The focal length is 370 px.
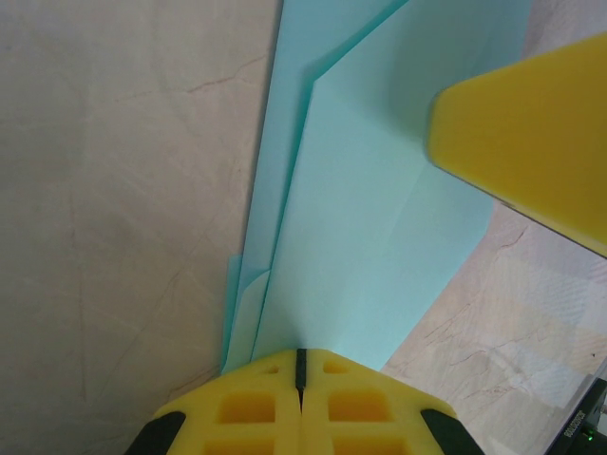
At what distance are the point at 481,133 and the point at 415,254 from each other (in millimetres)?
53

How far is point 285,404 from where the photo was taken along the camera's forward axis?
6.4cm

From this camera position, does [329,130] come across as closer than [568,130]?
No

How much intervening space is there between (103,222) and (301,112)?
4.3cm

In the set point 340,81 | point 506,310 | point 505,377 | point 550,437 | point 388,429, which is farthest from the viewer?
point 550,437

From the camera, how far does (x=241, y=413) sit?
0.070 metres

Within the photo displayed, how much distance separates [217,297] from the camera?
0.245ft

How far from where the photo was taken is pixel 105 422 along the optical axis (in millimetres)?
66

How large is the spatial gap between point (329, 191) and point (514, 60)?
93 millimetres

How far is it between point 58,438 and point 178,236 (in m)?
0.039

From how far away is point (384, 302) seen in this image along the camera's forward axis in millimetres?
111

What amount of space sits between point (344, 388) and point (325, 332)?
0.091 feet

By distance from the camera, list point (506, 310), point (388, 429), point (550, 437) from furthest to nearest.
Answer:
point (550, 437), point (506, 310), point (388, 429)

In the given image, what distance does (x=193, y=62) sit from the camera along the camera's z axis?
6.1 centimetres

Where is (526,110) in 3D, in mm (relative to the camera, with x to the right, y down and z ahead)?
(38, -20, 63)

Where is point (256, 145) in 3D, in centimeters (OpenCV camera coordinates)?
(-0.9, -1.6, 7.2)

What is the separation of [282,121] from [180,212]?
0.027 meters

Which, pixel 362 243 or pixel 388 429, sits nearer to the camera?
pixel 388 429

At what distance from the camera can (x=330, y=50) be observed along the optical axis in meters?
0.078

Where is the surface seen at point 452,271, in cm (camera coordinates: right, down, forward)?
(5.4, 1.6, 13.5)

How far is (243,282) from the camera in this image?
0.078 meters

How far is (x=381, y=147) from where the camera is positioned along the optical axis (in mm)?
94

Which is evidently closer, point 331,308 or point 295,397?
point 295,397
